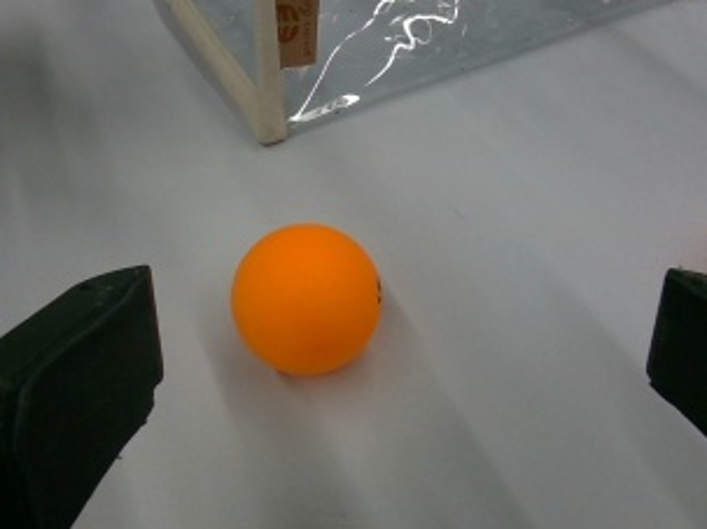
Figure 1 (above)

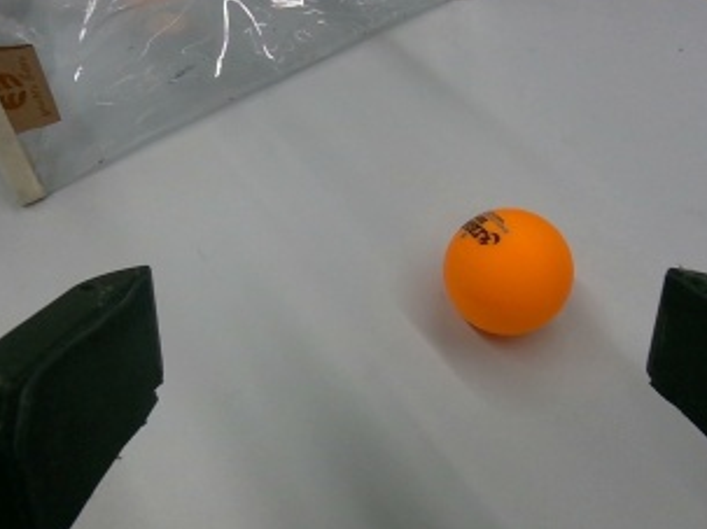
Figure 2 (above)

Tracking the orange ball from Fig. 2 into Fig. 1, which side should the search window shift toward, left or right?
left
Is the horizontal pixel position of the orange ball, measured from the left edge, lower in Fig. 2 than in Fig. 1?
no
